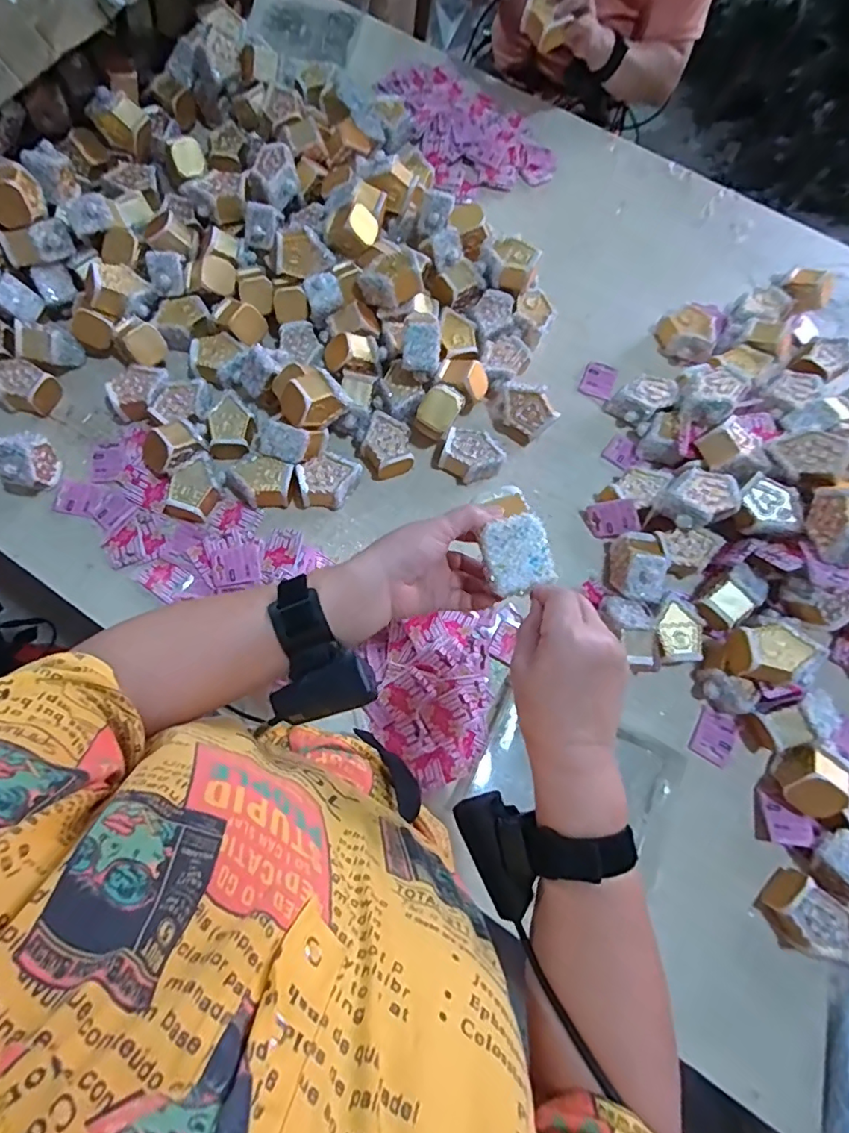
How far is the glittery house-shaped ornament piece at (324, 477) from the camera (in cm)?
70.6
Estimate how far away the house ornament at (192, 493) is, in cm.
69.0
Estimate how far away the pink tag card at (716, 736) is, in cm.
64.2
